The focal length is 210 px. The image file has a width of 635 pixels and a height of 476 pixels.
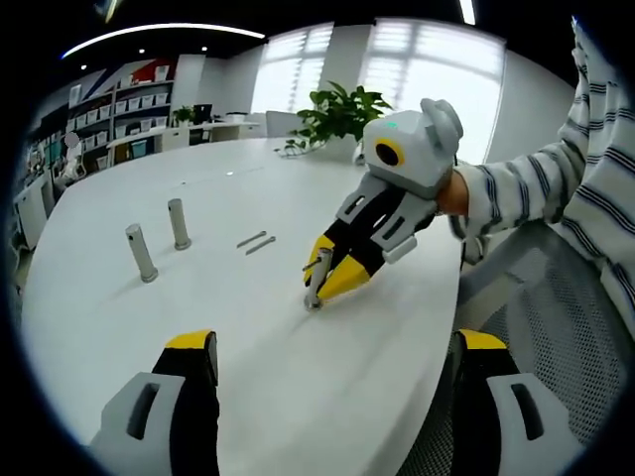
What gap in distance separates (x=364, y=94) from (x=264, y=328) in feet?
2.981

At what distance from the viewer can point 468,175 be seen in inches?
7.11

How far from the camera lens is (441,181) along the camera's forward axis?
0.525 ft

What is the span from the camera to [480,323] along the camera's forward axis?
239 mm

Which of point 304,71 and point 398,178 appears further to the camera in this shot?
point 304,71

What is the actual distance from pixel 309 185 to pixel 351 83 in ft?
8.468

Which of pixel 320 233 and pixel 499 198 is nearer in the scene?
pixel 499 198

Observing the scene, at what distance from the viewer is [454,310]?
0.758ft

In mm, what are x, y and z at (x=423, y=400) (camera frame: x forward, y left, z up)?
(131, -79, -137)

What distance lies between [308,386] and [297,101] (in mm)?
3639

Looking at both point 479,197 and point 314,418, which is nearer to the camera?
point 314,418

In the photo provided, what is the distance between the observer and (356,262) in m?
0.173

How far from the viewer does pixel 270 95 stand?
304.3 cm

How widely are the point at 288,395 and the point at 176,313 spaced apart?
0.422 feet

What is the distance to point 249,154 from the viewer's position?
73.1 centimetres

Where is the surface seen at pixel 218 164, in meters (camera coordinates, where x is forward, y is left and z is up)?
(0.562, 0.358, 0.248)

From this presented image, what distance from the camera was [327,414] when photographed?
4.60 inches
